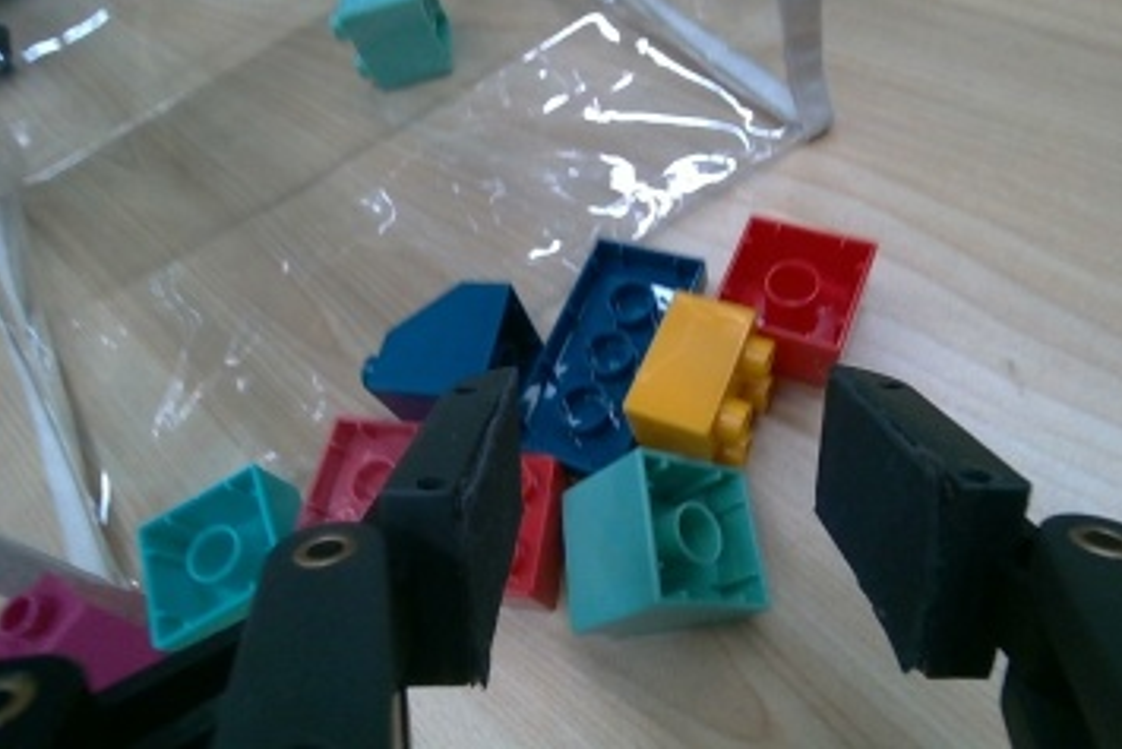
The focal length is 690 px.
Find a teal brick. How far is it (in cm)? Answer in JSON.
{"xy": [665, 541], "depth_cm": 13.9}
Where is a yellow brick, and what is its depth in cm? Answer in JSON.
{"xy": [703, 374], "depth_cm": 14.6}
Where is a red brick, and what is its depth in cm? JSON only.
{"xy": [801, 289], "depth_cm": 16.8}
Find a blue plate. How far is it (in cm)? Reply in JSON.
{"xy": [605, 352], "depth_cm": 17.7}
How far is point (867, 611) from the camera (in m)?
0.146
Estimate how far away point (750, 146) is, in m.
0.212
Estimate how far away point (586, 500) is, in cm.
14.7
